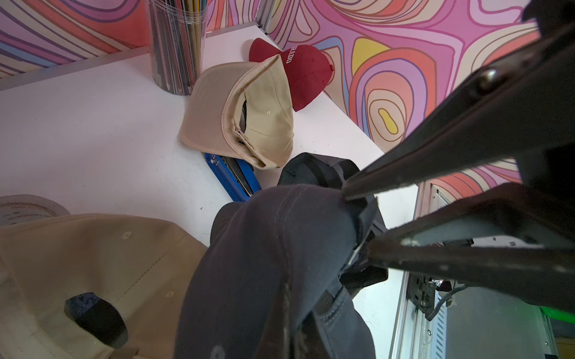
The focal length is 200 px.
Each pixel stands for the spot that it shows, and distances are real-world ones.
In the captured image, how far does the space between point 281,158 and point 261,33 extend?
0.447 meters

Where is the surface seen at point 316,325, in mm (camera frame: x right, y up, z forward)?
(9, -46, 66)

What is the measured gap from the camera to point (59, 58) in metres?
0.330

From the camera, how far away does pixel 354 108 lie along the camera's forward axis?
2.248 ft

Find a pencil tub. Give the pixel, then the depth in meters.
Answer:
(177, 46), 0.321 meters

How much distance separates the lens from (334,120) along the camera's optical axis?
1.949 feet

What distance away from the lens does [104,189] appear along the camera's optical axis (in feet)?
0.914

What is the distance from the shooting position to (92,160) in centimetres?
28.7

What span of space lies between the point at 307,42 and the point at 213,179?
0.543m

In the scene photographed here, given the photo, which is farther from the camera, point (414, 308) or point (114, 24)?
point (414, 308)

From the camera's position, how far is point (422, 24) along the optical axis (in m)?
0.483

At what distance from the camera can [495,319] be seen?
0.520 m

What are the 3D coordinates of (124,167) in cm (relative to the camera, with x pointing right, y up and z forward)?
(-24.6, 1.2, 30.1)

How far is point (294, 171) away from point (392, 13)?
18.83 inches

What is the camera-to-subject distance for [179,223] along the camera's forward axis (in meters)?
0.301

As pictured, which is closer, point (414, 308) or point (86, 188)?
point (86, 188)

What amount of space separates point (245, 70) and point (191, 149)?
0.549 ft

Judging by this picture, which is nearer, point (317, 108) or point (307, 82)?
point (307, 82)
